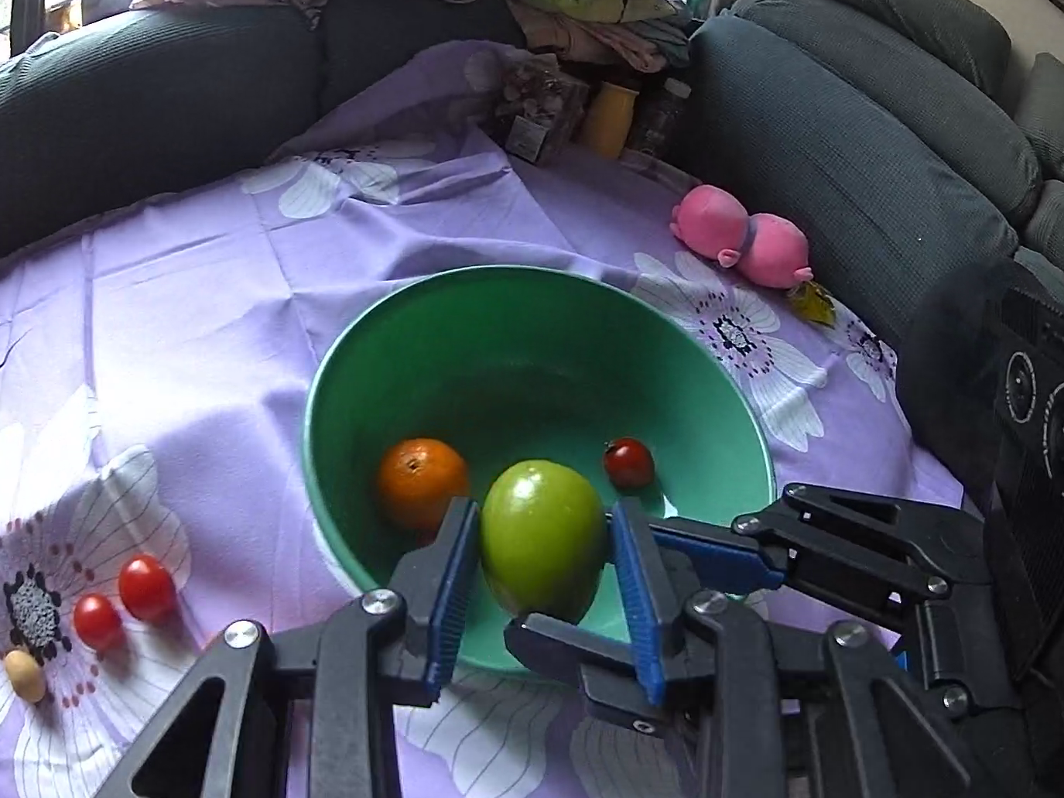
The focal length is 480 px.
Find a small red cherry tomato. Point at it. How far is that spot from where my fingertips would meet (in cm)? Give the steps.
Where the fingertips would meet: pixel (554, 518), depth ≈ 13.1 cm
Small red cherry tomato: pixel (628, 463), depth ≈ 26.0 cm
Forward = object depth - fingertip depth = 26.0 - 13.1 = 12.9 cm
Right of the fingertips ≈ 4.1 cm
Down from the fingertips ≈ 0.3 cm
Total distance = √(forward² + right² + down²) = √(12.9² + 4.1² + 0.3²) = 13.5 cm
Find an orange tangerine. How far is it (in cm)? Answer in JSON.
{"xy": [422, 481], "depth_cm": 20.0}
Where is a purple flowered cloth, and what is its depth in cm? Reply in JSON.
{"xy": [189, 322], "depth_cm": 25.4}
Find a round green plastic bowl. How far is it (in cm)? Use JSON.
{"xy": [711, 373], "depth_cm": 25.1}
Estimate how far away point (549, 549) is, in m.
0.10
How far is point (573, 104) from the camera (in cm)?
50.4
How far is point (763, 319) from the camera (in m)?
0.49
